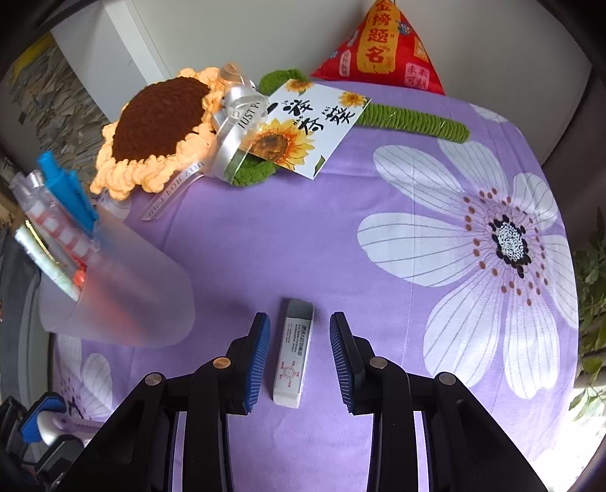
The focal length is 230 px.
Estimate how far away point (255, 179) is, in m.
0.167
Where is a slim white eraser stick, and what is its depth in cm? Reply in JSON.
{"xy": [289, 381], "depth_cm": 11.8}
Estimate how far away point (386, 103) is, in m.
0.207
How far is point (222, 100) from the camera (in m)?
0.165
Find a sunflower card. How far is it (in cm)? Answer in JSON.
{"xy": [310, 117], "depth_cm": 17.1}
